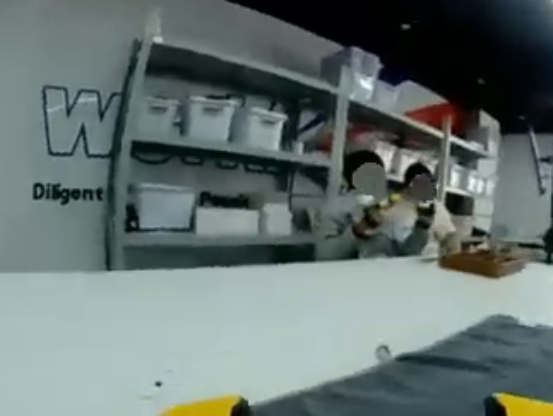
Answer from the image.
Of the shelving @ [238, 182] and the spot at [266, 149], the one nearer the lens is the spot at [266, 149].
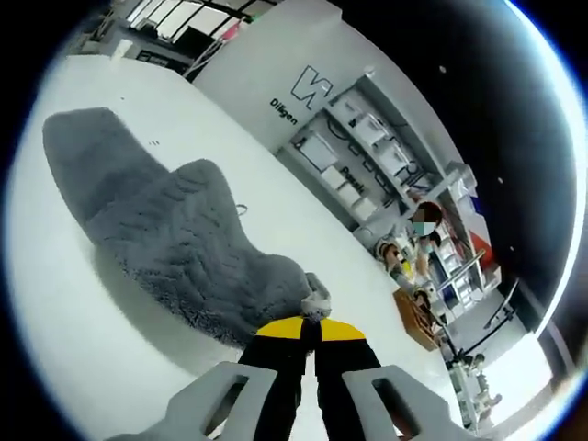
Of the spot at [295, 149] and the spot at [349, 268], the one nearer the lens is the spot at [349, 268].
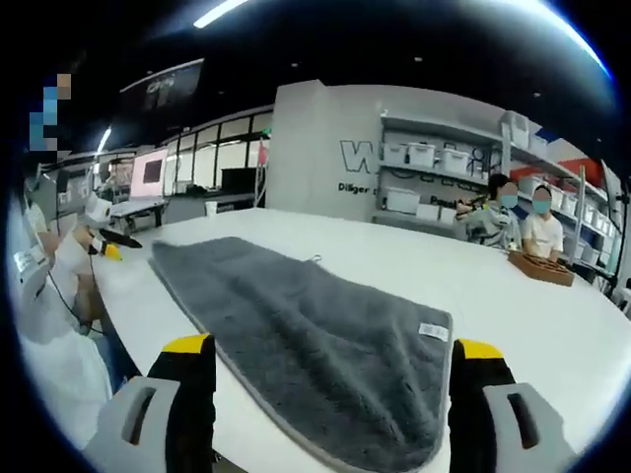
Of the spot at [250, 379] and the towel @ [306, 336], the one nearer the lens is the spot at [250, 379].
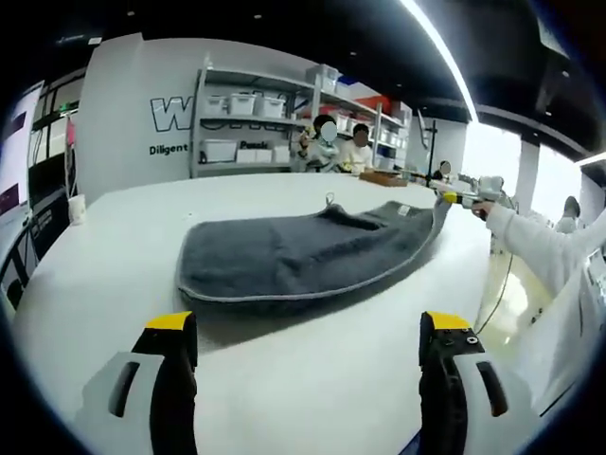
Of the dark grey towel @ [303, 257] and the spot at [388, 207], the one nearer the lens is the dark grey towel @ [303, 257].
